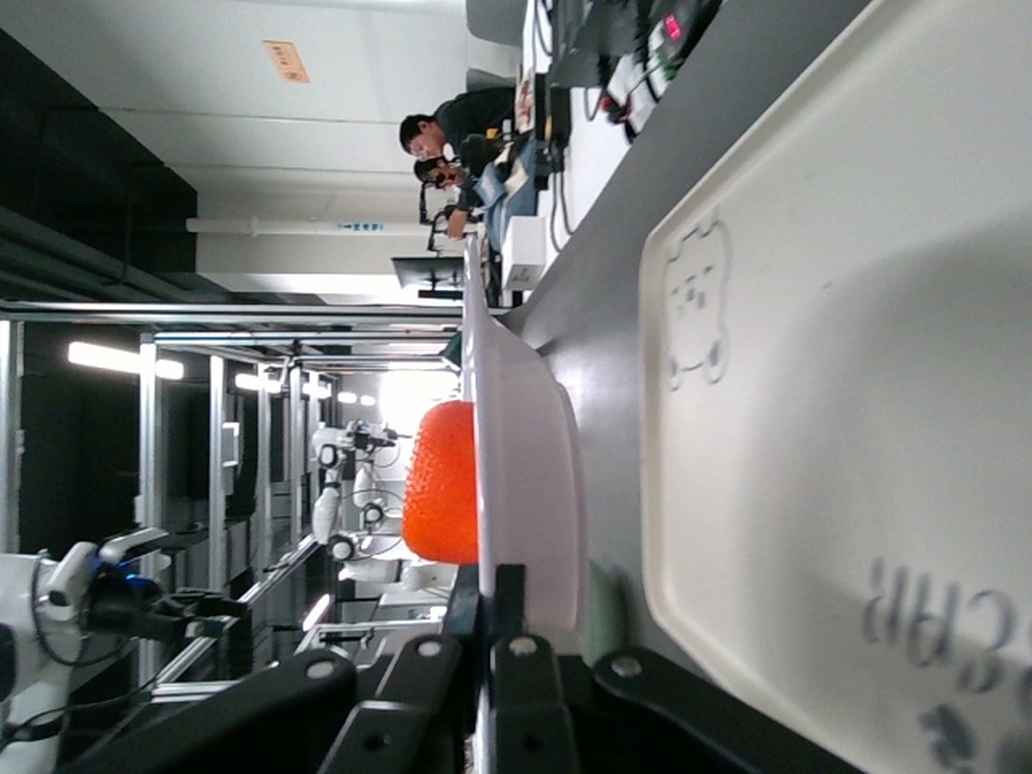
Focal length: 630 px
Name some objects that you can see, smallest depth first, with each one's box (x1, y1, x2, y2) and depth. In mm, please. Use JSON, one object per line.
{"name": "orange fruit", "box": [402, 400, 477, 564], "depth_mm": 215}
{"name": "white tray", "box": [640, 0, 1032, 774], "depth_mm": 234}
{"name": "white box", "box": [501, 216, 547, 292], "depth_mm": 1162}

